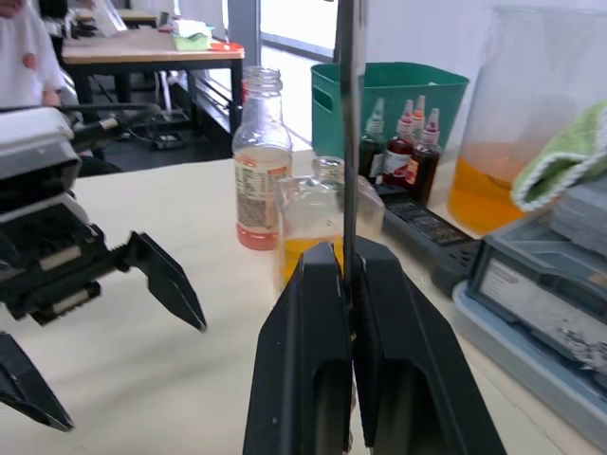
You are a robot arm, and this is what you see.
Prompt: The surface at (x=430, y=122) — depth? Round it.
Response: Close to 19 in.

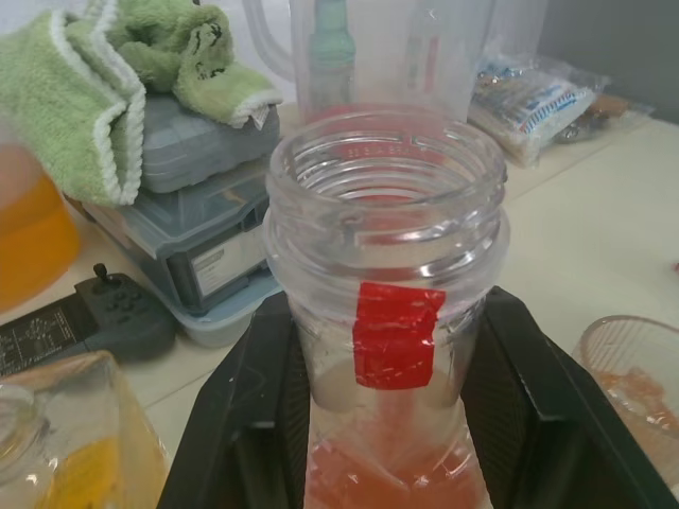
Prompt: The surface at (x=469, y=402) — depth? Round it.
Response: Close to 3 in.

